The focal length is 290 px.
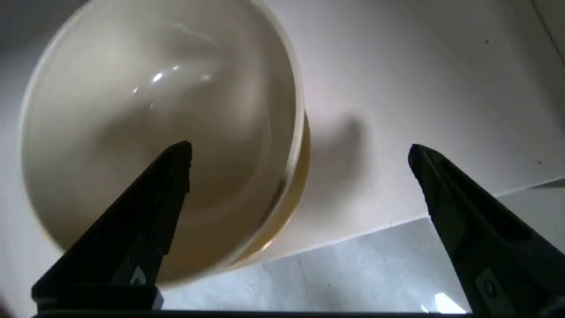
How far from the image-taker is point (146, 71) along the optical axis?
0.522 ft

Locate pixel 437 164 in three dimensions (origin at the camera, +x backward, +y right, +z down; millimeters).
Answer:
(-106, 57, 2)

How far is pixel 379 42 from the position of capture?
0.174m

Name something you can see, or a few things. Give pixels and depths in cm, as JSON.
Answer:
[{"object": "bowl", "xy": [149, 132], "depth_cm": 16.9}, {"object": "bare shelf", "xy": [423, 105], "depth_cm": 16.5}]

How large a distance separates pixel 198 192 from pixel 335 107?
95 millimetres

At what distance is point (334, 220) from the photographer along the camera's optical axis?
16.9cm

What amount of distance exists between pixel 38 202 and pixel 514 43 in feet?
0.847

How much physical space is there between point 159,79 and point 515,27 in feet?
0.654

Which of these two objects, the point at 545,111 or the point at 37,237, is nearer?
the point at 545,111

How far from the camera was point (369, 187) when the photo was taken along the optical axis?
16.7 cm

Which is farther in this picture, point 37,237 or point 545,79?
point 37,237

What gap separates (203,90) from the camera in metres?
0.163

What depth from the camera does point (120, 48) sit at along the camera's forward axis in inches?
5.81

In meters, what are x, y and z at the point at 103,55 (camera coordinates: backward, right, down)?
(-0.147, -0.091, -0.053)

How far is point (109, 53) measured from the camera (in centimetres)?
14.7

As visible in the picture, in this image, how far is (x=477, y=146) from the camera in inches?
6.14

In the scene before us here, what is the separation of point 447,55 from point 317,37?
0.077 m
